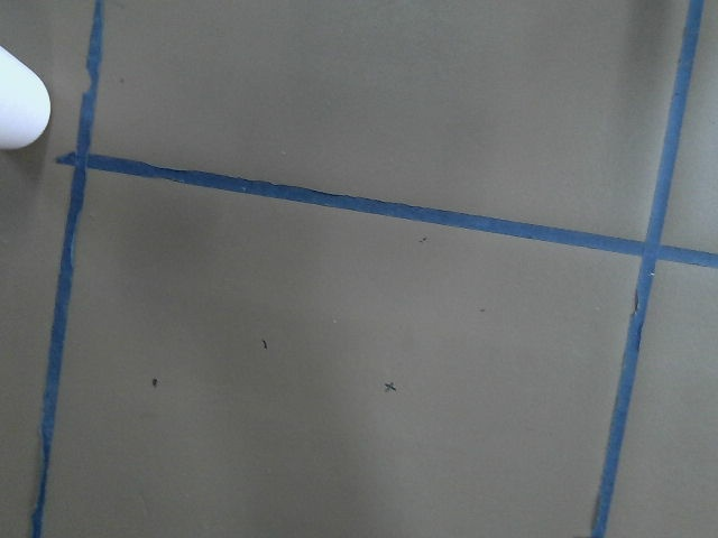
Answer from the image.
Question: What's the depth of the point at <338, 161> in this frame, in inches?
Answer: Around 14.1 in.

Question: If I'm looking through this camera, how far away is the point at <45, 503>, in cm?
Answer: 36.9 cm or so.

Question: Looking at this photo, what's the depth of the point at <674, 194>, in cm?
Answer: Close to 35.9 cm.

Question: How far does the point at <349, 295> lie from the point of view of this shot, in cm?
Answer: Roughly 36.3 cm from the viewpoint.

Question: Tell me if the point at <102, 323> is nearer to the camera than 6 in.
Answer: no

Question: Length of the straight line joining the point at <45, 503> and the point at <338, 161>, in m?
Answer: Estimated: 0.321 m.

